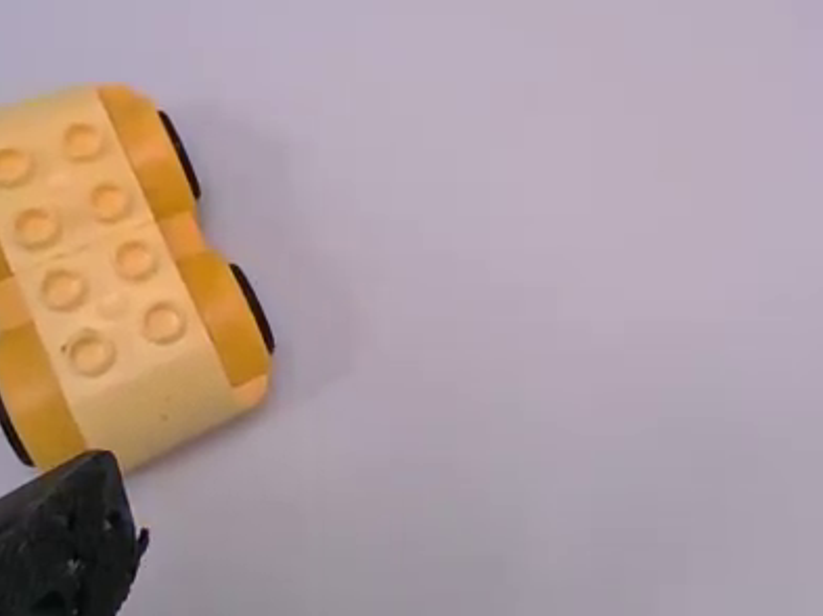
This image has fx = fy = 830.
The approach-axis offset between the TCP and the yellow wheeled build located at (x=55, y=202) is 93 mm.
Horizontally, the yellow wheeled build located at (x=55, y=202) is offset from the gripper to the left.
